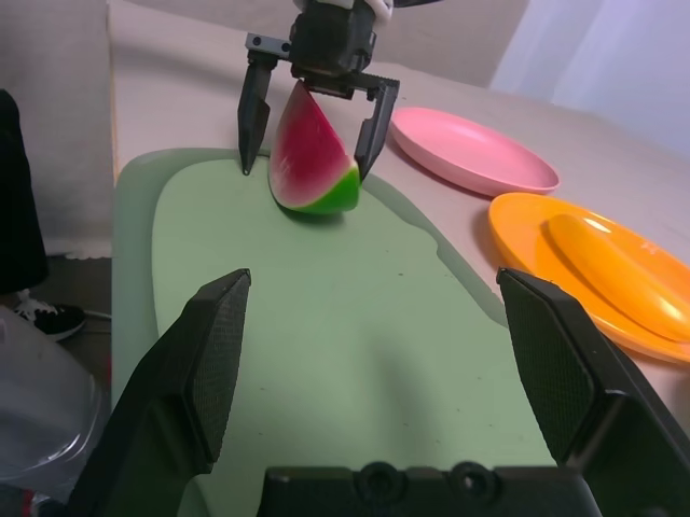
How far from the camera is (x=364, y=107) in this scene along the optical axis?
1.686 ft

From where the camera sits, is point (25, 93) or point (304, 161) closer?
point (304, 161)

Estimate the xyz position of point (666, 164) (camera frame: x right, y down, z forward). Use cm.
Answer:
(63.0, -18.1, 80.8)

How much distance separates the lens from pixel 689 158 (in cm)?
93.0

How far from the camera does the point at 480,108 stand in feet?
2.319

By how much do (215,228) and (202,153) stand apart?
9.0cm

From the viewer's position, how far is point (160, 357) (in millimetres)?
85

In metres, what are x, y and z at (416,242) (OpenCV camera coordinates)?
(0.052, -0.010, 0.285)

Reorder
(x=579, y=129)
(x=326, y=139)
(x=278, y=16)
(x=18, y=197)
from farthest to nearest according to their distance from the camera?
(x=278, y=16) > (x=579, y=129) > (x=18, y=197) > (x=326, y=139)

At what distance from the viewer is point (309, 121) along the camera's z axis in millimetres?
266

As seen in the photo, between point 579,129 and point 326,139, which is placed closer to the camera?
point 326,139

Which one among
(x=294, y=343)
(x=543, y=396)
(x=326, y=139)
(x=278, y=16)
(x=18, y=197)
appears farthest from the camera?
(x=278, y=16)

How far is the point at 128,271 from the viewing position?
19.0cm

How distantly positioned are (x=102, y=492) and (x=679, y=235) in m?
0.603

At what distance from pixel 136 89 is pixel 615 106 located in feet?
3.838

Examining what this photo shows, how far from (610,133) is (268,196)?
915 mm

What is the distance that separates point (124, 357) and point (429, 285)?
0.535 feet

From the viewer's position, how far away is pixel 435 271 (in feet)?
0.864

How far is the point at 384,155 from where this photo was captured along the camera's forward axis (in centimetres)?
40.5

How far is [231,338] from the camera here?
0.348ft

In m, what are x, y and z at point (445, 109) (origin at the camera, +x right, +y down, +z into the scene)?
(0.158, -0.221, 0.629)

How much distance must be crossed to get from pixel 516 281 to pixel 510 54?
1270 millimetres
